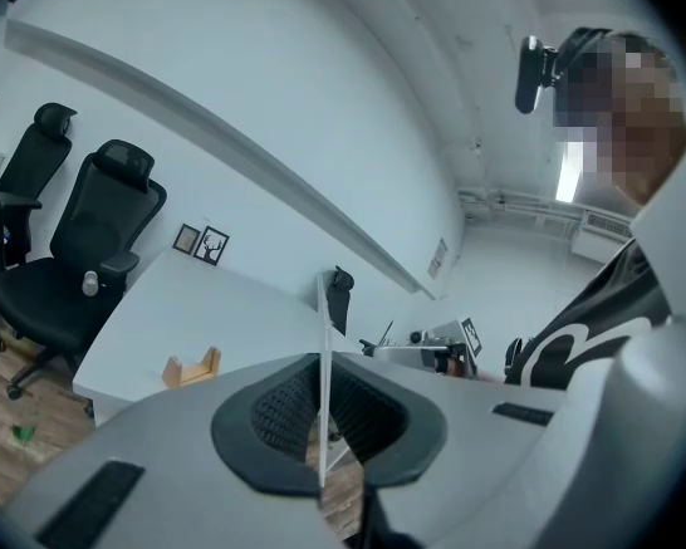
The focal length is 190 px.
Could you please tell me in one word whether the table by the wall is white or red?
White
please estimate depth for pixel (x=348, y=153)
Roughly is fine.
114 cm
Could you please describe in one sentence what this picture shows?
A wide-angle view from a gripper shows a white-walled room with black office chairs, a white table holding a small wooden stand, two framed pictures, and a person with a blurred face on the right.
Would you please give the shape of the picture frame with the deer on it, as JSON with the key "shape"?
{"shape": "rectangular"}
Please give distance of pixel (x=416, y=142) from the spot at pixel (x=192, y=368). Roughly is fine.
217 cm
How far from the camera would you say the spot at pixel (x=192, y=368) is? Roughly is fine.
25 cm
how far apart pixel (x=401, y=163) and pixel (x=348, y=153)
Roughly is fine.
61 cm
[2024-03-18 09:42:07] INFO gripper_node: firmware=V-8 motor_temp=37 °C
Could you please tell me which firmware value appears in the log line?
The firmware value in the log line is V-8.
